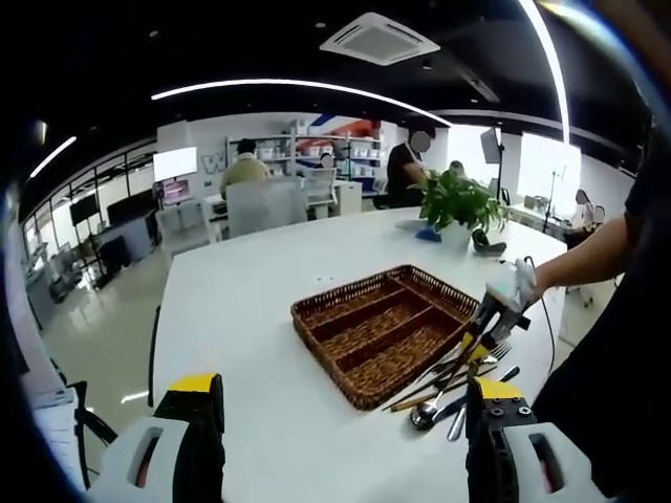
**Question:** How far away does the white counter @ <252, 314> sit from the point where this was shot?
**Answer:** Approximately 47.8 cm.

**Question:** What's the camera's distance to the spot at <442, 276>?
**Answer:** The depth is 65.1 cm.

**Question:** Quick one: the spot at <218, 419> nearer the lens than the spot at <536, 245>?
**Answer:** yes

**Question:** Checking: how far is the spot at <344, 220> from my camera right now?
**Answer:** It's roughly 116.8 cm from the lens.

**Question:** I'd like the distance from the camera to the spot at <211, 401>.
**Answer:** The camera is 6.8 cm from the spot at <211, 401>.

**Question:** What is the distance between the camera and the spot at <164, 275>?
**Answer:** The depth is 204.8 cm.

**Question:** Estimate the distance from the camera to the spot at <287, 344>.
**Answer:** Roughly 40.4 cm from the viewpoint.

